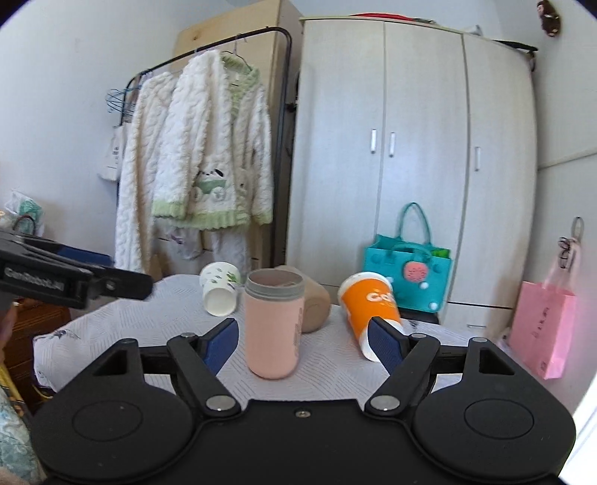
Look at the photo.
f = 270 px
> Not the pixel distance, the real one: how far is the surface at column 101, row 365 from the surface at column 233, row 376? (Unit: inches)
9.4 inches
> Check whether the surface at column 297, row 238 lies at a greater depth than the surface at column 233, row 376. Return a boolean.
true
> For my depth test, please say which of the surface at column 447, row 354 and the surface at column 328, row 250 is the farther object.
That's the surface at column 328, row 250.
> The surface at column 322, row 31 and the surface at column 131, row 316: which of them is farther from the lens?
I think the surface at column 322, row 31.
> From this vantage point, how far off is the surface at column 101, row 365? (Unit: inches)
Depth: 2.5 inches.
